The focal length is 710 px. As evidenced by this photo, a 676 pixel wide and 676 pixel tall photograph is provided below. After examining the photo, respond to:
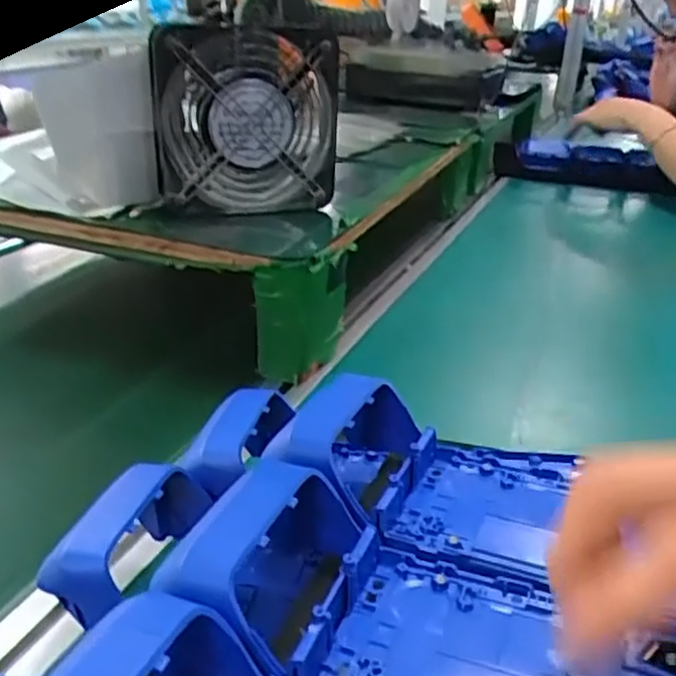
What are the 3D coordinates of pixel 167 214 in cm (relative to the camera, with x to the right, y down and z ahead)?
(-14.1, -10.2, 58.8)

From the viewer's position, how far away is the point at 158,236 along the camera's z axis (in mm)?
555

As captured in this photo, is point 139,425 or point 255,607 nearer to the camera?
point 255,607

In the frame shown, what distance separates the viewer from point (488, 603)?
0.29m

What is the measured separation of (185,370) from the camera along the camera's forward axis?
60.2 cm

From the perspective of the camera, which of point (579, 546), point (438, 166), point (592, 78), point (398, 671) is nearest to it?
point (579, 546)

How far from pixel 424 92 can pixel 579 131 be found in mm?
305

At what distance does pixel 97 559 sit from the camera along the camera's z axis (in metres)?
0.30

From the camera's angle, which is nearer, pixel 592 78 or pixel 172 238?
pixel 172 238

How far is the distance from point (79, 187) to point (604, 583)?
529 mm

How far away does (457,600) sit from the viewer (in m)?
0.29

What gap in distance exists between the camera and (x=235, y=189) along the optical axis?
0.60m

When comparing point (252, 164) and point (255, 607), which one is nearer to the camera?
point (255, 607)

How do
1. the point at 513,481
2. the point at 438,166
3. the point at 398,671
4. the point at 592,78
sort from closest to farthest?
the point at 398,671, the point at 513,481, the point at 438,166, the point at 592,78

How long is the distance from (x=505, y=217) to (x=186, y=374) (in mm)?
582

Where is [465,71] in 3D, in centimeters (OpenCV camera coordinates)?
(22.6, -47.2, 125.7)

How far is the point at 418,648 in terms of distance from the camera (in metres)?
0.27

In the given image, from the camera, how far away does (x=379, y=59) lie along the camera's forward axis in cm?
122.0

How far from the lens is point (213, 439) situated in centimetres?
38.0

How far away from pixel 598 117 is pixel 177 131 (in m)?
0.81

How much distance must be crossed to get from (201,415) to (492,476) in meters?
0.29

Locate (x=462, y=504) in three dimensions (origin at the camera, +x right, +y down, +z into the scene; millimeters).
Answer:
(61, 81, 346)

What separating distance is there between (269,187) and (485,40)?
1.66 meters
